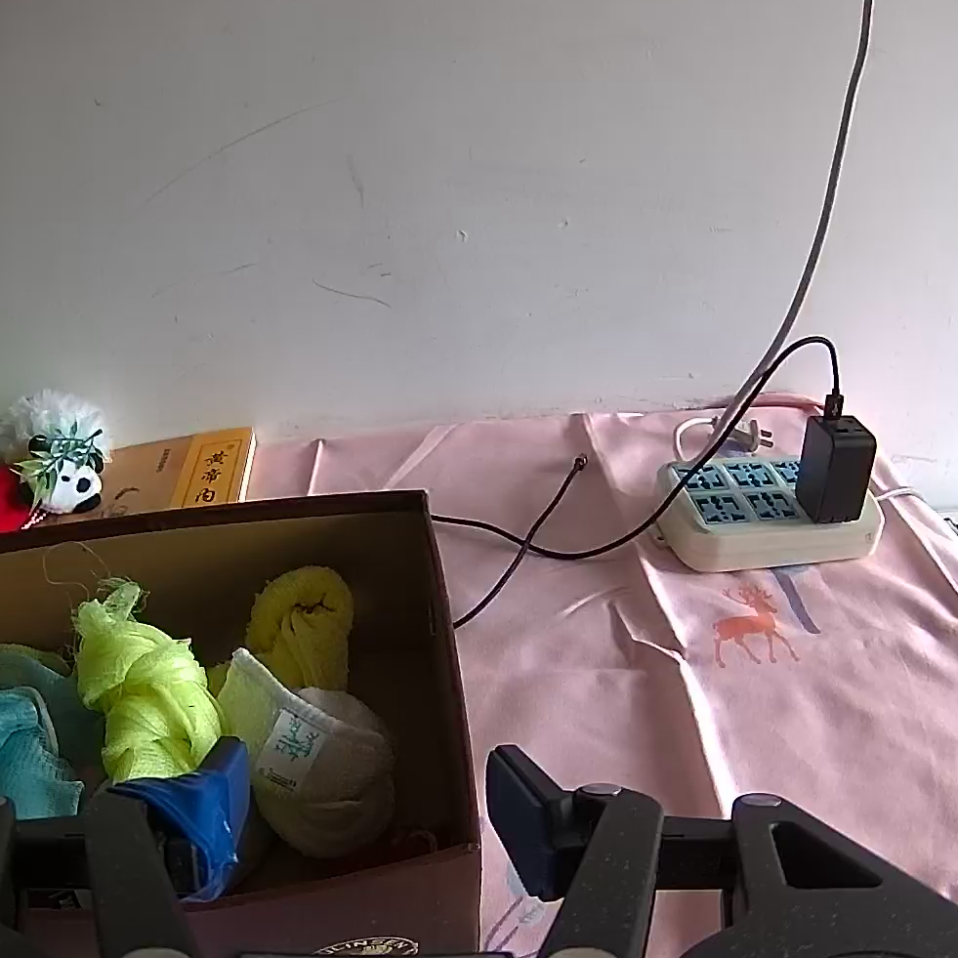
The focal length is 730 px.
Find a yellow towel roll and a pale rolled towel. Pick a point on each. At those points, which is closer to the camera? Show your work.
Yellow towel roll: pixel (301, 619), depth ≈ 35.3 cm
Pale rolled towel: pixel (316, 752), depth ≈ 26.9 cm
Compare the depths: 26.9 < 35.3
Closer to the camera: pale rolled towel
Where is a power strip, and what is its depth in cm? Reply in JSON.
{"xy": [766, 519], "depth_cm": 43.7}
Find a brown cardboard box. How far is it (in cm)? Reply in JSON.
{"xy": [443, 645], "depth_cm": 28.8}
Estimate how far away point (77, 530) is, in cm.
36.4
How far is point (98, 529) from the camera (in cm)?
36.4
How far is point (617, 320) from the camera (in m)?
0.576
